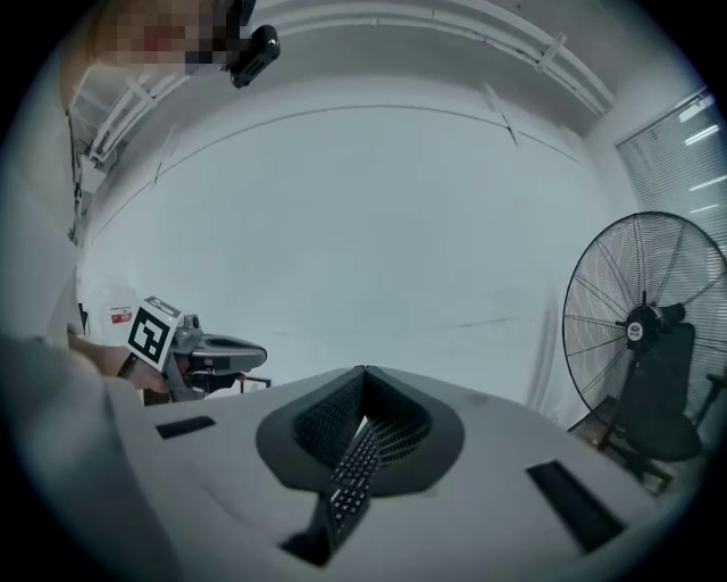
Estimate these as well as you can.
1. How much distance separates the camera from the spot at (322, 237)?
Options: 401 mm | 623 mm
623 mm
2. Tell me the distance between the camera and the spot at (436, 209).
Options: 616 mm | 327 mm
616 mm
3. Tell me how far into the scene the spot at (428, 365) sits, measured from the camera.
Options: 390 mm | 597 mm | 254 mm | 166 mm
597 mm
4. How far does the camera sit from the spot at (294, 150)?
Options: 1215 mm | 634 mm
634 mm
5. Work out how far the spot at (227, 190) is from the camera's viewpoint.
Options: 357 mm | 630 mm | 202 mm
630 mm
